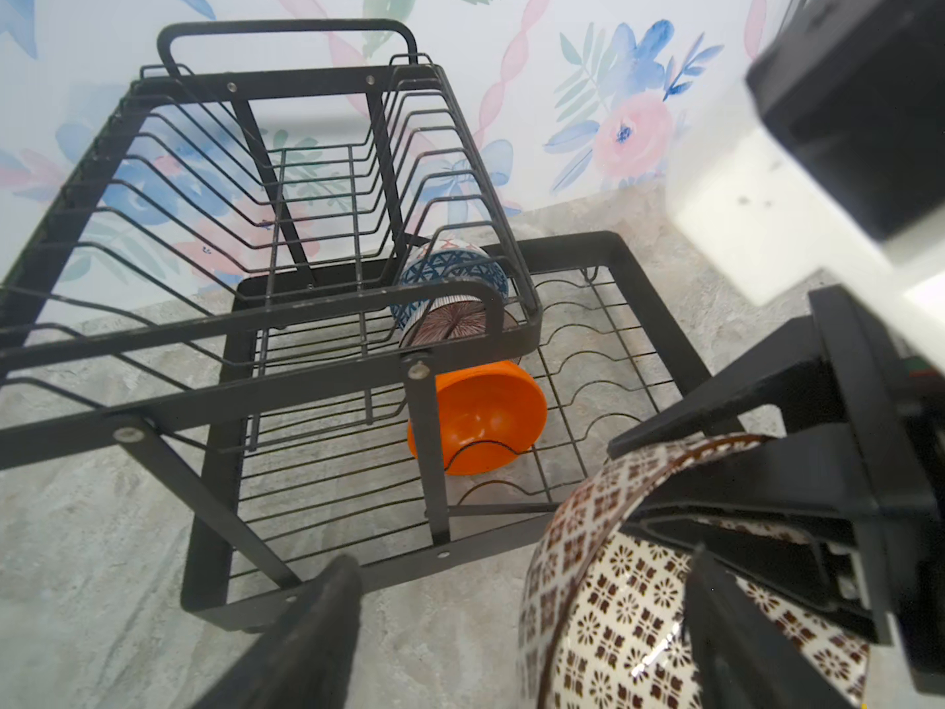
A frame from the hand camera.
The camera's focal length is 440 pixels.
<question>How far to the left or right of where the gripper is pointing is the dish rack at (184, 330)? Measure in centimeters.</question>
<answer>Left: 10.1 cm</answer>
<question>Camera frame question: should the TCP go up or down to point at the dish rack?</question>
<answer>Up</answer>
